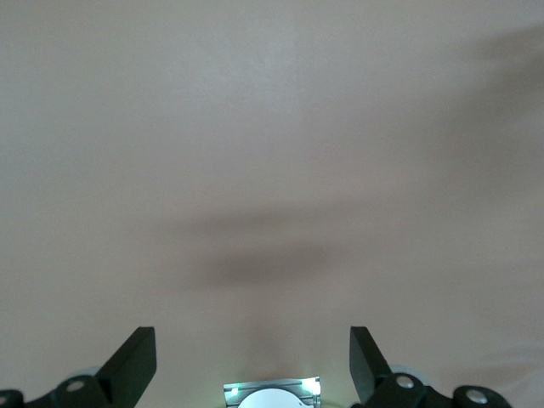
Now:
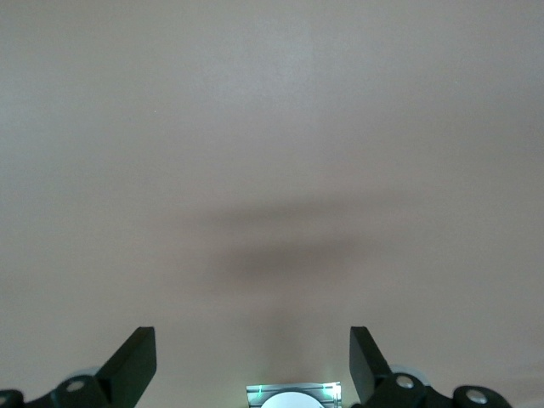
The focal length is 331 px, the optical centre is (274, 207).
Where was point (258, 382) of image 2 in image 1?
[236, 380]
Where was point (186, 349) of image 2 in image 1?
[160, 348]
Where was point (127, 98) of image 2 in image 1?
[101, 81]
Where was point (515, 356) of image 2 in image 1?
[485, 345]
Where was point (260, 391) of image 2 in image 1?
[238, 389]
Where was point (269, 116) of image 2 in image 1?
[251, 105]
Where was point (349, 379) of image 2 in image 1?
[328, 374]
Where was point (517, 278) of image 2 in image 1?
[487, 268]
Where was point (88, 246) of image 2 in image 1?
[55, 238]
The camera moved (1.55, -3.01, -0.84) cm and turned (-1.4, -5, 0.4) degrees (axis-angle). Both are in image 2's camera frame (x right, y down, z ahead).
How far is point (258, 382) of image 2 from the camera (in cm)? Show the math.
Same point in image 1: (236, 380)
Lens distortion: small
With the camera's turn undone = (236, 380) rotated by (1.4, 5, -0.4) degrees = (266, 369)
Disparity in y = 369 - 382 = -13 px
Pixels from centre = 369 - 207 = 162 px
Depth = (focal length * move down - pixels from centre * move ahead) / disparity = (331 * (-3.01) - 162 * (-0.84)) / (-13) = (-996.31 - (-136.08)) / (-13) = -860.23 / (-13) = 66.2 cm
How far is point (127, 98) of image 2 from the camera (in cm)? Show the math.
Same point in image 1: (101, 81)
Lens distortion: small
With the camera's turn undone = (101, 81) rotated by (1.4, 5, -0.4) degrees = (134, 78)
Disparity in y = 78 - 98 = -20 px
Pixels from centre = 78 - 207 = -129 px
Depth = (focal length * move down - pixels from centre * move ahead) / disparity = (331 * (-3.01) - (-129) * (-0.84)) / (-20) = (-996.31 - 108.36) / (-20) = -1104.67 / (-20) = 55.2 cm
